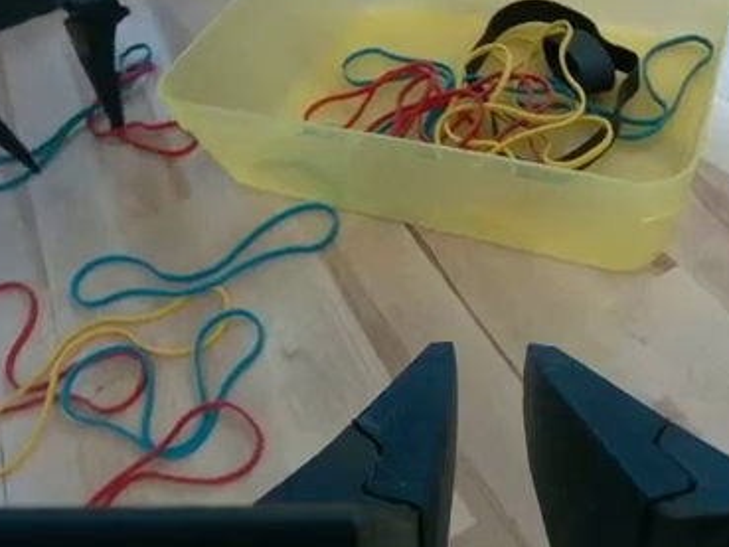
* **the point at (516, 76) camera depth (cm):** 33
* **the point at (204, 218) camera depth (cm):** 36
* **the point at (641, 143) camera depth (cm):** 31
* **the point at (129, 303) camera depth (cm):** 34
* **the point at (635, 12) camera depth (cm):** 35
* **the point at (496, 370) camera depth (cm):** 26
